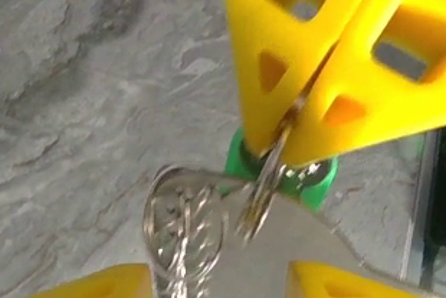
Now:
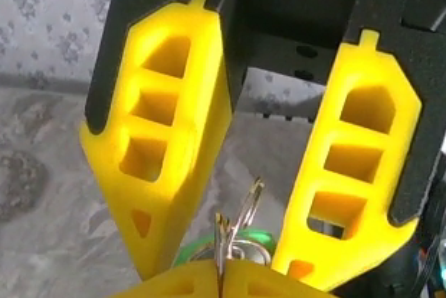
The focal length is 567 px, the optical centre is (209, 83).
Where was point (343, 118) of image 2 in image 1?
moved
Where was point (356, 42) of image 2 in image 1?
moved
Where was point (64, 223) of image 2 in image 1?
[155, 54]
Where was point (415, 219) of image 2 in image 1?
moved
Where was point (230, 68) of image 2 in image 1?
moved
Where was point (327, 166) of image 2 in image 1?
moved
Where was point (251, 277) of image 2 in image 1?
on the gripper
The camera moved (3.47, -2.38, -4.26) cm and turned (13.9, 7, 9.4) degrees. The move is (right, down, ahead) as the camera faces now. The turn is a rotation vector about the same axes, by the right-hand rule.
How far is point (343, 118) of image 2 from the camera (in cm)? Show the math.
In image 1: it moved, so can't triangulate
Estimated depth ≈ 13.1 cm
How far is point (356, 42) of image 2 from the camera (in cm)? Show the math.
In image 1: it moved, so can't triangulate
Estimated depth ≈ 12.1 cm
